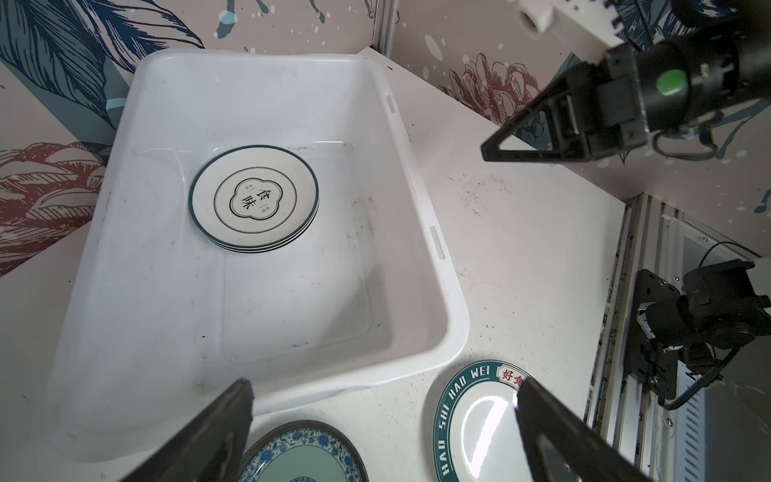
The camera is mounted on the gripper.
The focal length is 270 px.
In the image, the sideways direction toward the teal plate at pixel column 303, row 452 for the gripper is left.
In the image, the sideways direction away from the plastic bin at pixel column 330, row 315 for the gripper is right.
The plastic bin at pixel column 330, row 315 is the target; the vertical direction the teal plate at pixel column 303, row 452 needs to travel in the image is up.
